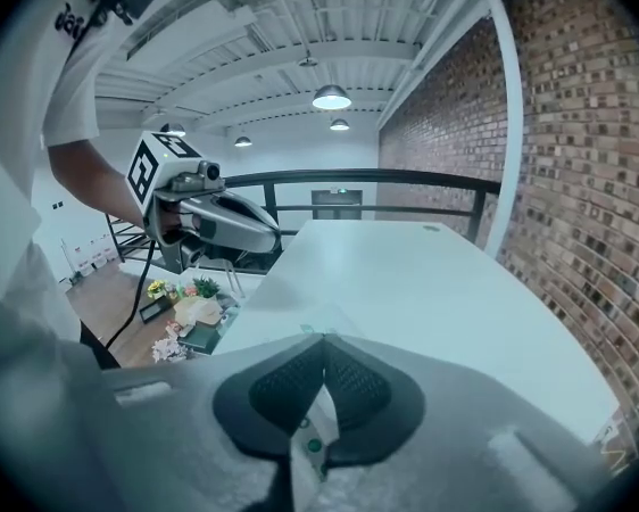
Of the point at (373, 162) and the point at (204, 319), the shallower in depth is the point at (204, 319).
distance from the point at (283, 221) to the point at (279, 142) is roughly 2.83 m
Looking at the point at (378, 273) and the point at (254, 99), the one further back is the point at (254, 99).
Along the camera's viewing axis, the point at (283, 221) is 6.36 m out.
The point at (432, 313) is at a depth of 0.26 m.
